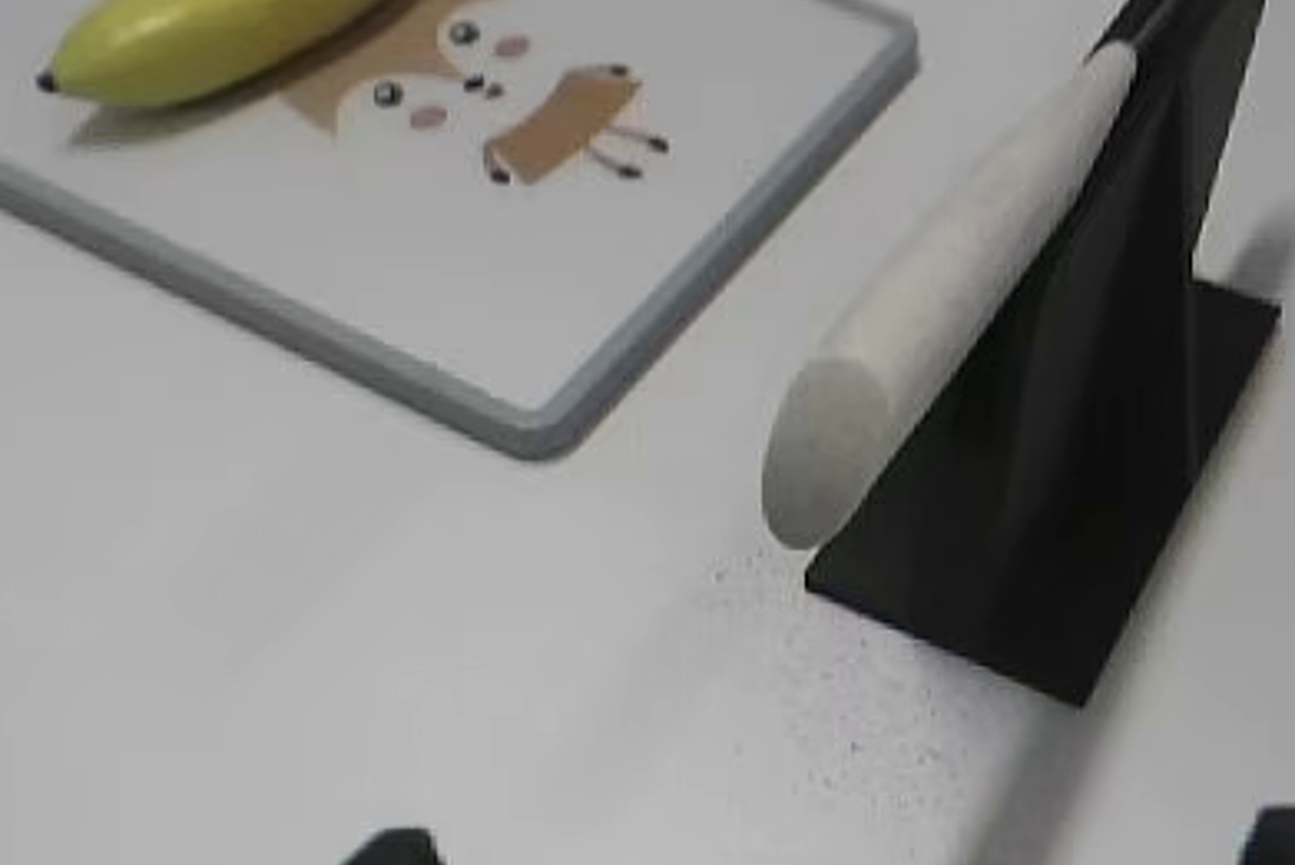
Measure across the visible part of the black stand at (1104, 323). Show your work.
Actual size ~ 17.8 cm
Endpoints: (943, 644), (1261, 14)
Size in the image = sqrt((1261 - 943)**2 + (644 - 14)**2) = 706 px
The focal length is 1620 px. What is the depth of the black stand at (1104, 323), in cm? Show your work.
Distance = focal length * actual size / size in the image = 1620 * 17.8 / 706 = 40.8 cm
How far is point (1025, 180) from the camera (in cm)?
28.7
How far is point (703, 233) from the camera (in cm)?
48.2
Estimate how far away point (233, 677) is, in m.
0.39
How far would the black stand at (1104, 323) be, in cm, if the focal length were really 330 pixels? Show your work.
Distance = focal length * actual size / size in the image = 330 * 17.8 / 706 = 8.3 cm
